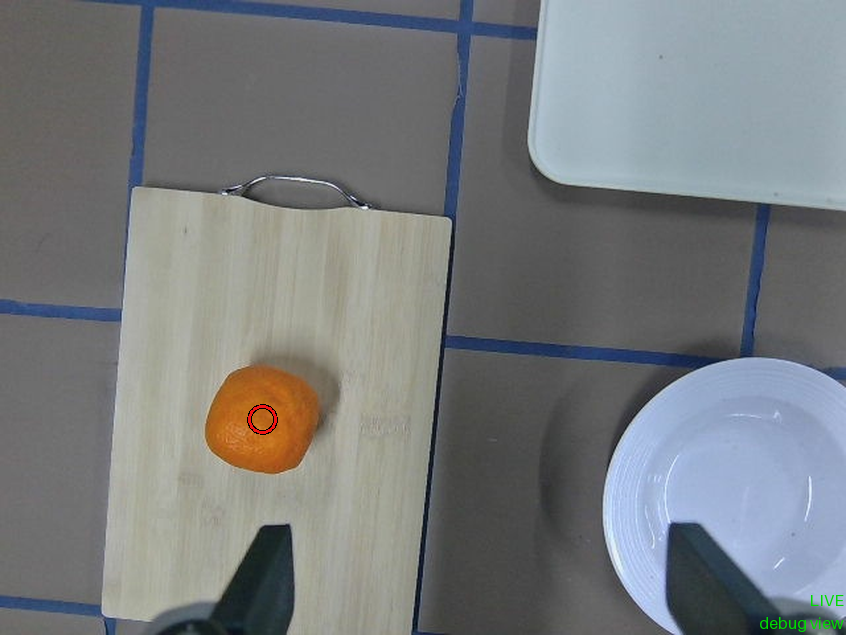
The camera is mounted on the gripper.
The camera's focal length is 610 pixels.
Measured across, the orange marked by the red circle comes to 7 cm.
